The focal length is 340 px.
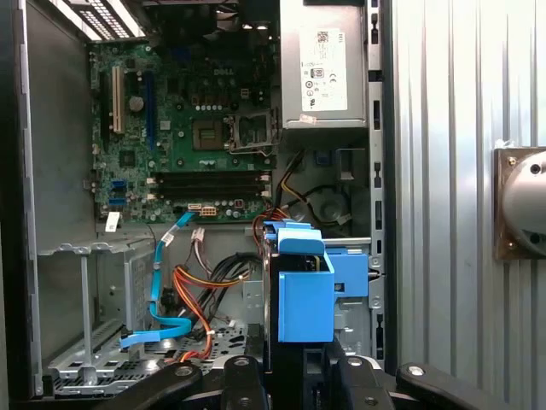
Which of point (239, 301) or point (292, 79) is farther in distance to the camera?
point (239, 301)

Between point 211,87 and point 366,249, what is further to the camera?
point 211,87

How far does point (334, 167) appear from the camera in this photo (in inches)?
18.45

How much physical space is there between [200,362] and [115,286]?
19.2cm

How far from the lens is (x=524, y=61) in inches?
18.77

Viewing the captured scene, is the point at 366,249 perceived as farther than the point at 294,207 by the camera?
No

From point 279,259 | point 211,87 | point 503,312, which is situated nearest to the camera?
point 279,259

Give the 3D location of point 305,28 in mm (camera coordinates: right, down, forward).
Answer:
(31, -170, 315)

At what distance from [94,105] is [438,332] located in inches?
22.80

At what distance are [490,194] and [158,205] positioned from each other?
0.469 m

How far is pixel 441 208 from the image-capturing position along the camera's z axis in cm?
48.1

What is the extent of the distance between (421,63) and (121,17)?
1.308ft

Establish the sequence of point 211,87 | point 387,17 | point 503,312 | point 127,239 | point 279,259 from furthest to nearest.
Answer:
point 503,312 > point 211,87 > point 127,239 > point 387,17 > point 279,259

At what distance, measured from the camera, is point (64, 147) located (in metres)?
0.397

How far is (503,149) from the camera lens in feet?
1.545

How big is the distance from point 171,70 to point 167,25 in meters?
0.102

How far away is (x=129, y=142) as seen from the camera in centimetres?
45.4

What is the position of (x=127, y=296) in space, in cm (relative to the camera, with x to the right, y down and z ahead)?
(-14.3, 8.6, 33.0)

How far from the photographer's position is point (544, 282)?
48.6 cm

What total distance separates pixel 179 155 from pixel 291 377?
0.386 m

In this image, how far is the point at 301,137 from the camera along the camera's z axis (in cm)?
36.2

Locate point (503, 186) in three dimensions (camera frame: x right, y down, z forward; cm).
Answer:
(32.4, -3.2, 46.9)

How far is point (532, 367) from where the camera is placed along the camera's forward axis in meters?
0.488
